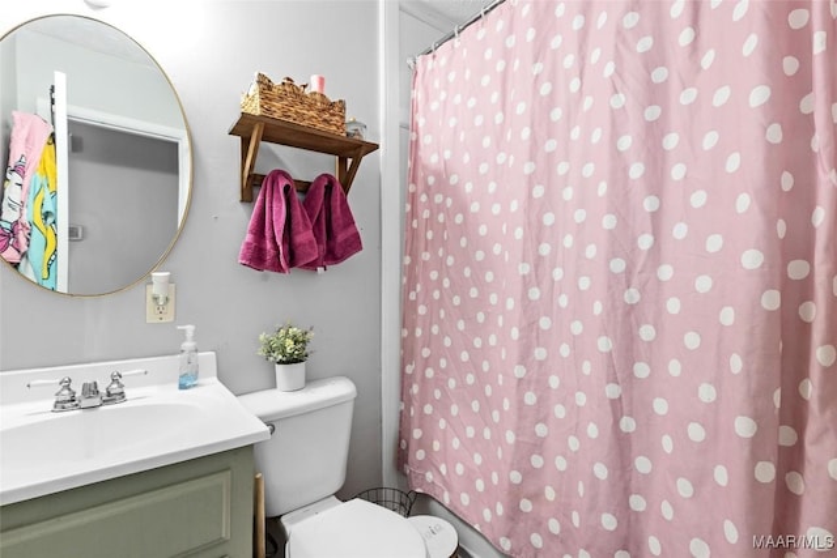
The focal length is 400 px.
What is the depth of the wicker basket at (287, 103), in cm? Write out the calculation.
Opposite edges: (242, 96), (346, 120)
Real size ≈ 32.2 cm
Apparent size = √((346 − 242)² + (120 − 96)²) = 107 px
Distance = focal length × real size ÷ apparent size = 400 × 32.2 ÷ 107 = 120.4 cm
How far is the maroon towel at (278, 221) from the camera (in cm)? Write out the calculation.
Opposite edges: (276, 169), (276, 272)
Real size ≈ 33.4 cm
Apparent size = 272 − 169 = 103 px
Distance = focal length × real size ÷ apparent size = 400 × 33.4 ÷ 103 = 129.7 cm
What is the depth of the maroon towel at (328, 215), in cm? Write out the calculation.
Opposite edges: (326, 173), (325, 269)
Real size ≈ 33.5 cm
Apparent size = √((326 − 325)² + (269 − 173)²) = 96 px
Distance = focal length × real size ÷ apparent size = 400 × 33.5 ÷ 96 = 139.6 cm
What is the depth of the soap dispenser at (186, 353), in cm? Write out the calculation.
Opposite edges: (187, 324), (188, 388)
Real size ≈ 18.8 cm
Apparent size = √((188 − 187)² + (388 − 324)²) = 64 px
Distance = focal length × real size ÷ apparent size = 400 × 18.8 ÷ 64 = 117.5 cm
